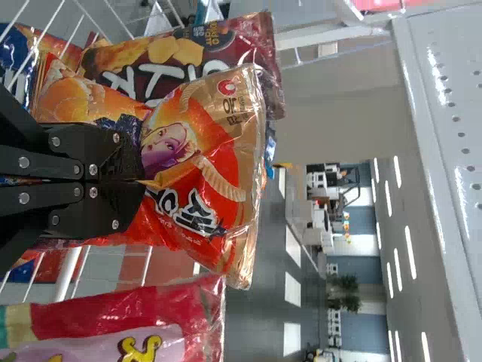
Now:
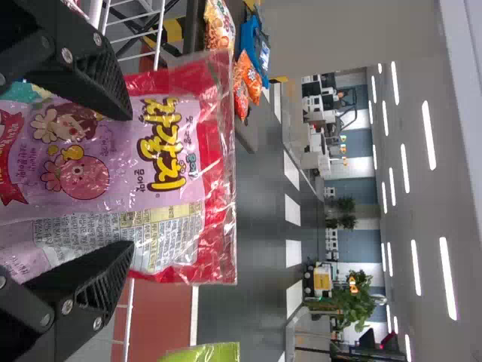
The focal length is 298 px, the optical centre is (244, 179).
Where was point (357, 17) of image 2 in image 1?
[359, 118]
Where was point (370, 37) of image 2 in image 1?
[371, 135]
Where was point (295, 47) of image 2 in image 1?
[300, 138]
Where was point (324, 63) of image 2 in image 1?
[327, 154]
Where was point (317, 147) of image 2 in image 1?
[320, 223]
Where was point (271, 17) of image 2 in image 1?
hidden
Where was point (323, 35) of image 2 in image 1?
[327, 131]
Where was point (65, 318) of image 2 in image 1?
on the gripper
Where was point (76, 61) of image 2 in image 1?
on the gripper
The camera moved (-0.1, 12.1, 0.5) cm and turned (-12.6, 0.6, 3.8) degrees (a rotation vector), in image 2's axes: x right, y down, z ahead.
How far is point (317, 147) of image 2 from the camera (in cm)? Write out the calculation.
In image 1: (320, 223)
Lens distortion: small
Without the rotation = (320, 223) rotated by (12.6, -0.6, -3.8) degrees = (317, 152)
Disparity in y = 152 - 147 = 5 px, too small to triangulate
Estimated depth ≈ 674.2 cm
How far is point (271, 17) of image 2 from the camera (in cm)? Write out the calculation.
In image 1: hidden, so can't triangulate
Estimated depth ≈ 175.2 cm
